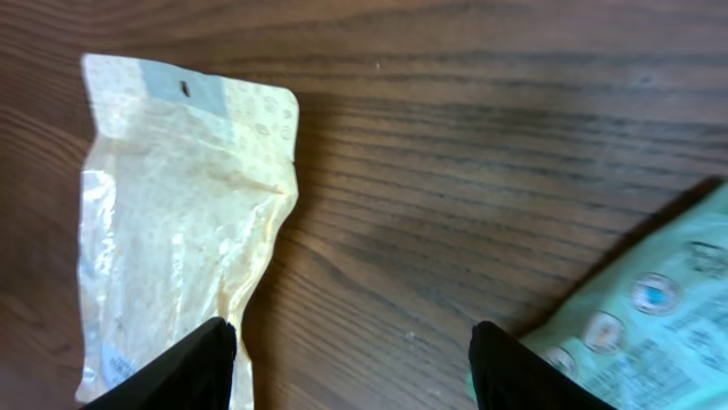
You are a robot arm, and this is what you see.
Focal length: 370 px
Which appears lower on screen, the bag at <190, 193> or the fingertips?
In the image, the fingertips appear lower than the bag at <190, 193>.

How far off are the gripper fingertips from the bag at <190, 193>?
It measures 121 millimeters.

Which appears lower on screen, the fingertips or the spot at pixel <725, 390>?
The spot at pixel <725, 390> is lower in the picture.

